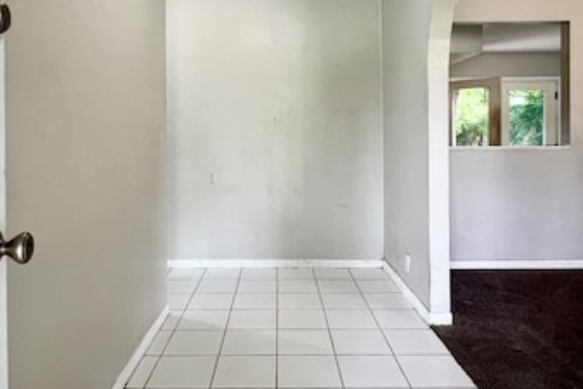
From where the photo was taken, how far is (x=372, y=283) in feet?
12.3

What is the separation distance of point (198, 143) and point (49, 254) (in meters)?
2.68

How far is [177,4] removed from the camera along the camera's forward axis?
12.6 feet

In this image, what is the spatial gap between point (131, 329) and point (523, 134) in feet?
21.5

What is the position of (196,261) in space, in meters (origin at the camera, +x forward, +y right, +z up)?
(4.14, -0.85, -0.57)

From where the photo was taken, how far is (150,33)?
98.6 inches

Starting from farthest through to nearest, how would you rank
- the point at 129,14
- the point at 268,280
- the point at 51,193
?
the point at 268,280 → the point at 129,14 → the point at 51,193

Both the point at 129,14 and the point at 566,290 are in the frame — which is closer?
the point at 129,14

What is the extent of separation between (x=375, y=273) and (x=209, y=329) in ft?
5.46

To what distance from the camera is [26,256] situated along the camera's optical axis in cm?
83

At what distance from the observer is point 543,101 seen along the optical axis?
693cm

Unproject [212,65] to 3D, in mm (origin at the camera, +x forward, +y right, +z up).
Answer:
(3927, -708, 1159)

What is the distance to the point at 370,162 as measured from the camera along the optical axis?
4.10 meters

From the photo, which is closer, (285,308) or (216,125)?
(285,308)

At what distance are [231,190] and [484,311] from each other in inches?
85.8

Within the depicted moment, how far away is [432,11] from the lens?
2644mm

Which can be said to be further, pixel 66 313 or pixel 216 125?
pixel 216 125

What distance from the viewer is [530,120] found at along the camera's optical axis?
6999 mm

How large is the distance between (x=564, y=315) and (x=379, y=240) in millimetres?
1473

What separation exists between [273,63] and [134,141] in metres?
2.00

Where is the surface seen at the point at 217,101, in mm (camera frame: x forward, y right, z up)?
(3980, -665, 841)

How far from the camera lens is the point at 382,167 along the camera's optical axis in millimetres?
4081

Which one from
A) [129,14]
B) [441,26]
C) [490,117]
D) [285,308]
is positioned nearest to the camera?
[129,14]
